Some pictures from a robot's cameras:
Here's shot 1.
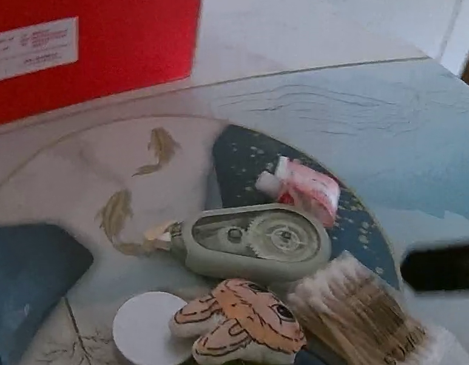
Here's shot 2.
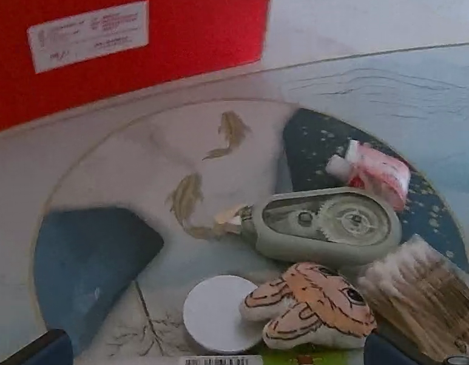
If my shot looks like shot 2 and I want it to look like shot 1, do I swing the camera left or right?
right

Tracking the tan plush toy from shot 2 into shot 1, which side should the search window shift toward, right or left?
left

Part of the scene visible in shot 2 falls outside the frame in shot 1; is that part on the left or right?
left

